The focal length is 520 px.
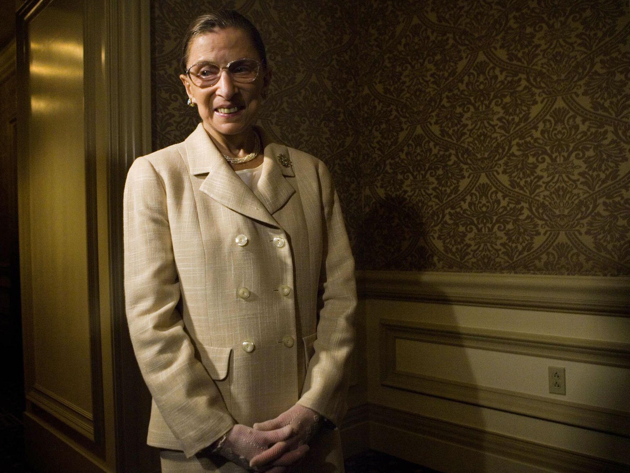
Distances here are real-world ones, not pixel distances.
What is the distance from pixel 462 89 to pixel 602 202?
628 millimetres

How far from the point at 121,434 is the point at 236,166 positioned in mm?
950

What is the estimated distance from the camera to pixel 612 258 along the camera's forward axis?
157 centimetres

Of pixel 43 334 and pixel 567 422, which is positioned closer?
pixel 567 422

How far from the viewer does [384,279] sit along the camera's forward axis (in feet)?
6.95

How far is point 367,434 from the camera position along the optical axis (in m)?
2.17

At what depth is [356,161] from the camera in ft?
7.27

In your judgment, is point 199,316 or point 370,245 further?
point 370,245

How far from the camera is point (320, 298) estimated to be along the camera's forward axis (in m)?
1.12

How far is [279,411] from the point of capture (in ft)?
3.16

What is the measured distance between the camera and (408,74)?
2051mm

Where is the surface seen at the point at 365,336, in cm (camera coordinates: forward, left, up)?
(219, -21, -42)

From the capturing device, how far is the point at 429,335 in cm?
199

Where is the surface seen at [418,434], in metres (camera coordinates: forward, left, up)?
(2.02, -0.40, -0.77)

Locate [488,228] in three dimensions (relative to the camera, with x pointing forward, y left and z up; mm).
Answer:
(1836, -612, 28)

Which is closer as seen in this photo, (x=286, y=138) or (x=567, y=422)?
(x=567, y=422)

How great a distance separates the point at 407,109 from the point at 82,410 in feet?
5.27

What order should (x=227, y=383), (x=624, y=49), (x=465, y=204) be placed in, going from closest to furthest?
(x=227, y=383) → (x=624, y=49) → (x=465, y=204)

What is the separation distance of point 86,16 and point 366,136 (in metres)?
1.13

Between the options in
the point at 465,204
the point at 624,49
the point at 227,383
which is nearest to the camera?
the point at 227,383

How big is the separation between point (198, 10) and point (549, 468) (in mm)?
1892

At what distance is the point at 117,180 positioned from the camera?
1.53 meters

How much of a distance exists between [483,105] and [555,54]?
10.7 inches
